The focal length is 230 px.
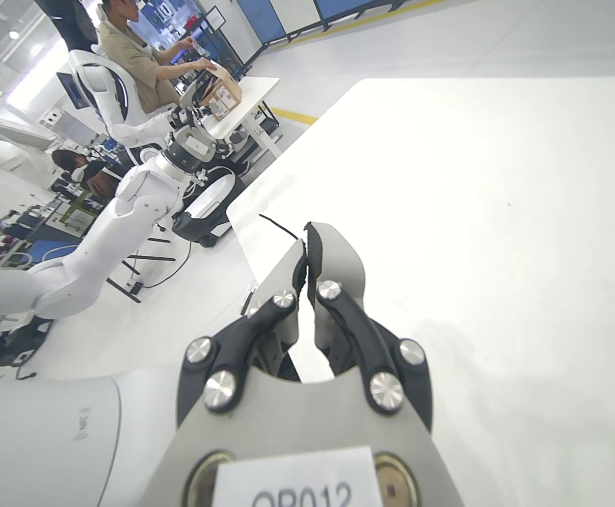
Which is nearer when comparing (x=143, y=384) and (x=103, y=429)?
(x=103, y=429)

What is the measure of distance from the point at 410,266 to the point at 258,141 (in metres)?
1.651

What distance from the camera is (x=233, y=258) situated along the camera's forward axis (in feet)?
5.697

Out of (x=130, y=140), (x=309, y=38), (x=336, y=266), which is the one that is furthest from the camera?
(x=309, y=38)

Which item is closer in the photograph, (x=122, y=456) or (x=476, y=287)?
(x=476, y=287)

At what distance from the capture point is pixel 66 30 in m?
1.071

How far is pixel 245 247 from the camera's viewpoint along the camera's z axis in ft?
1.699

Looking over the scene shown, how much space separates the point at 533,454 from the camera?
0.176 metres

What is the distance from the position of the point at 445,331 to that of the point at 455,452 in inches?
4.21

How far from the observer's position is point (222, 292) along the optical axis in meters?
1.631

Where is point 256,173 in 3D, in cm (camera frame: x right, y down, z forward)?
(-54.4, -71.8, 221.1)

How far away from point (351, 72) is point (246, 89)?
1073mm

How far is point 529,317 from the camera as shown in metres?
0.218

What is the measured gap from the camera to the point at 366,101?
0.561 m

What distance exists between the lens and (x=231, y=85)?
1.427 metres

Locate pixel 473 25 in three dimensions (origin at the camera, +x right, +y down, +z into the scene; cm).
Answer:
(106.2, -143.1, 141.2)

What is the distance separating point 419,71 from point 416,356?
200.9 centimetres

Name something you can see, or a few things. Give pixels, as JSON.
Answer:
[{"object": "zip tie", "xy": [278, 225]}]
